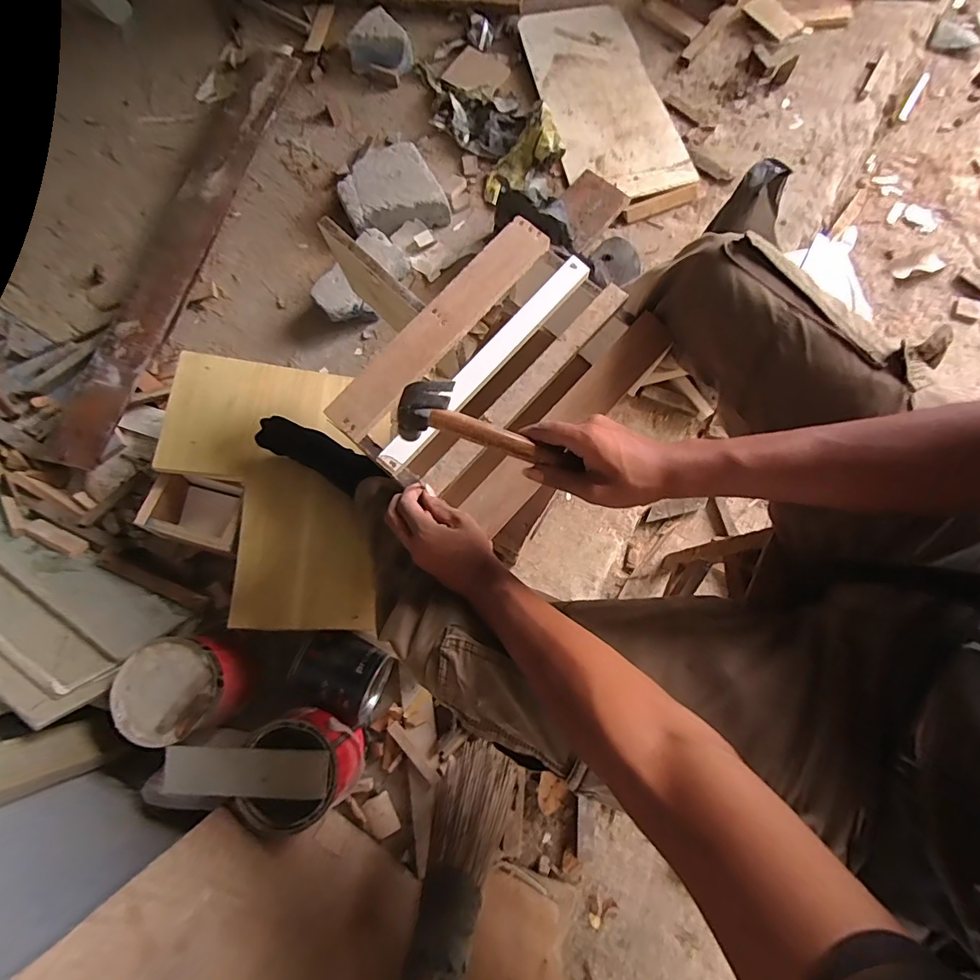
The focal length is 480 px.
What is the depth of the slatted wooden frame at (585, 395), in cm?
56.8
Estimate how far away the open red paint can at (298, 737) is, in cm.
76.3
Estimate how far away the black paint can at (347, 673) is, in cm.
80.1
